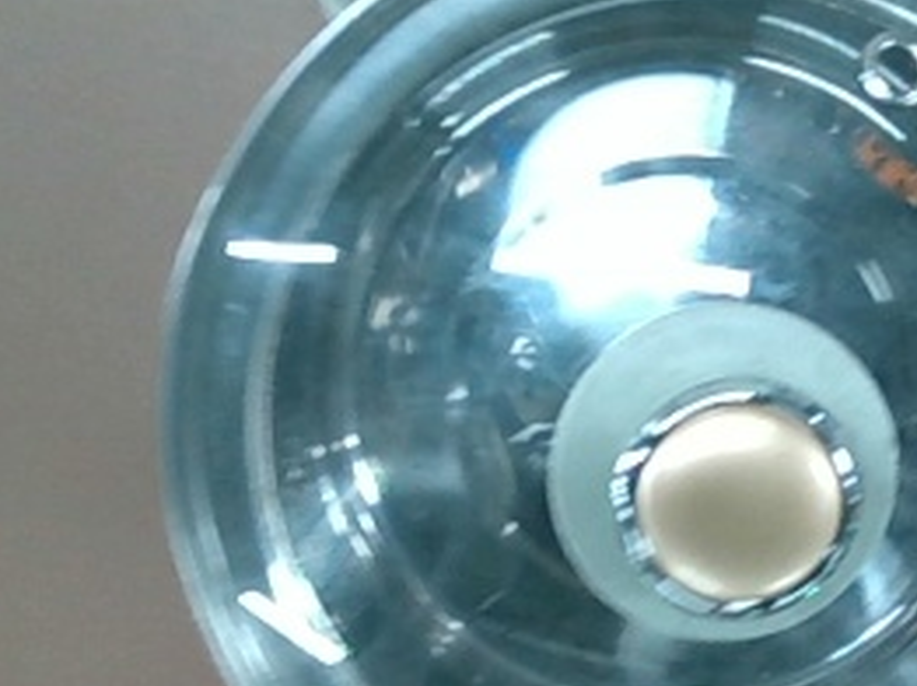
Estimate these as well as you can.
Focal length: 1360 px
Real size question: the round knob or the lid, which is bigger? the lid
vertically in the picture, does the round knob go down or up to reach the lid? up
right or left: to end up in the horizontal centre of the frame, which way does the lid move? left
For the round knob to end up horizontally centred in the image, which way sideways does it need to move? left
